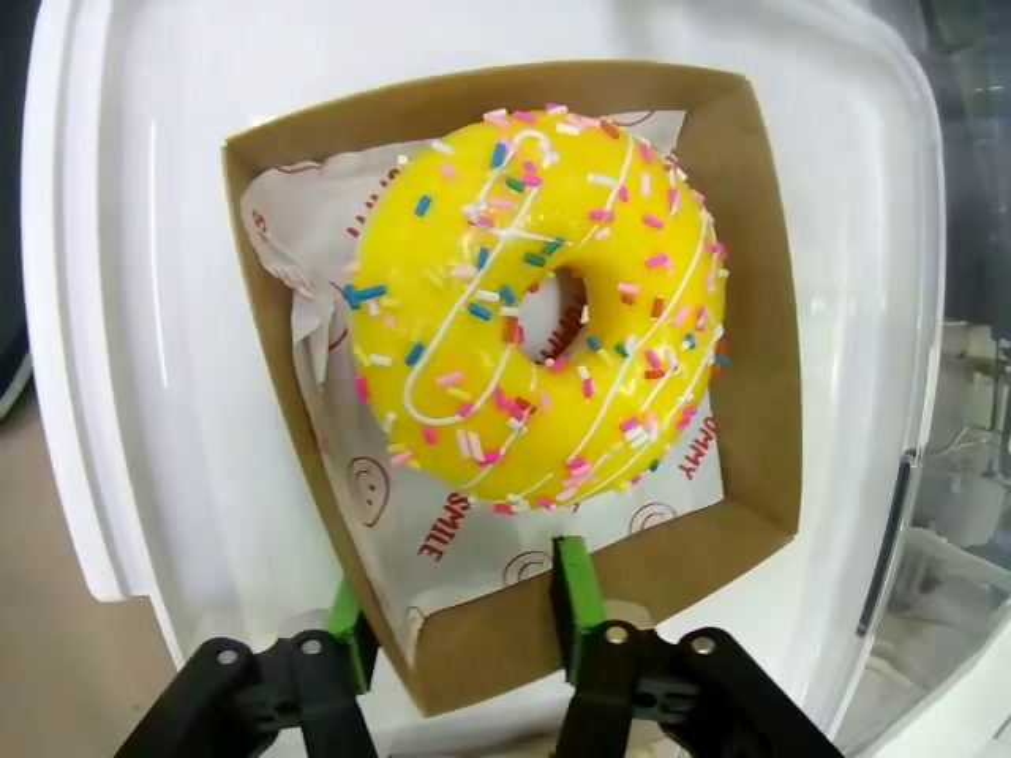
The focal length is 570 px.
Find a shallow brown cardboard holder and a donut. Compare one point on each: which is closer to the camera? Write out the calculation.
Shallow brown cardboard holder: pixel (485, 646), depth ~ 14.3 cm
Donut: pixel (525, 196), depth ~ 10.6 cm
Depths: 10.6 < 14.3
Answer: donut
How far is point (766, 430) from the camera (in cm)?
15.7
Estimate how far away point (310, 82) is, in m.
0.116
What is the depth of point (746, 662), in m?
0.088
